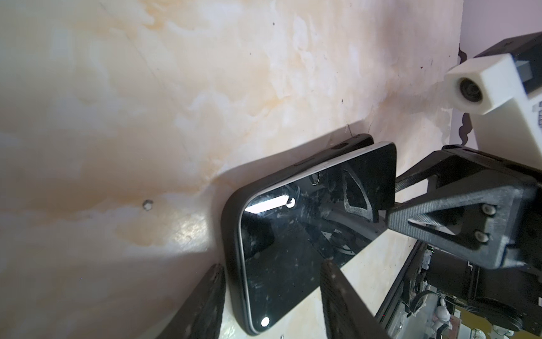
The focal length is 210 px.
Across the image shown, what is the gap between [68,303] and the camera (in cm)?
6.5

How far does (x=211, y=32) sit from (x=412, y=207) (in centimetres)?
17.1

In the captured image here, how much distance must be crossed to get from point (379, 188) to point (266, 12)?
0.135 metres

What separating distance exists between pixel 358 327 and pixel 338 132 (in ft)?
0.390

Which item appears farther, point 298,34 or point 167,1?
point 298,34

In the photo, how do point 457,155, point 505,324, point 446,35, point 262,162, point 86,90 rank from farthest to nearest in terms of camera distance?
point 446,35 > point 505,324 > point 457,155 > point 262,162 > point 86,90

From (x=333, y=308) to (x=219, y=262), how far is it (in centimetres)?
5.2

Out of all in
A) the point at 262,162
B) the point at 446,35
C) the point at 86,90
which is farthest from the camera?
the point at 446,35

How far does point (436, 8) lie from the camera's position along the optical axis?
0.993ft

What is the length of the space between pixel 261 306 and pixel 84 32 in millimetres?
119

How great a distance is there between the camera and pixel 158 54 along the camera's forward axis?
2.73 inches

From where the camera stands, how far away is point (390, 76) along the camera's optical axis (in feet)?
0.698

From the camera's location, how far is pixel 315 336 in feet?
0.576

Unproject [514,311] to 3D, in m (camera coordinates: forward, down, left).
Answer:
(0.305, 0.185, -0.340)

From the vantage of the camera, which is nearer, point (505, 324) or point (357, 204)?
point (357, 204)

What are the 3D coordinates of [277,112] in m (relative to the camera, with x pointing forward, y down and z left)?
(0.111, -0.029, -0.003)

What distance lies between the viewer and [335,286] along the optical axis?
0.262 feet

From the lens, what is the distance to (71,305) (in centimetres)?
6.5

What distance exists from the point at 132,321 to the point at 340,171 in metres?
0.117

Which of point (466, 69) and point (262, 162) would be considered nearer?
point (262, 162)

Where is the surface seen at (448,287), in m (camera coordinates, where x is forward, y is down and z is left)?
(0.368, 0.185, -0.300)

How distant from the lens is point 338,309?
0.076 m

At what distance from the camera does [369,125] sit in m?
0.193
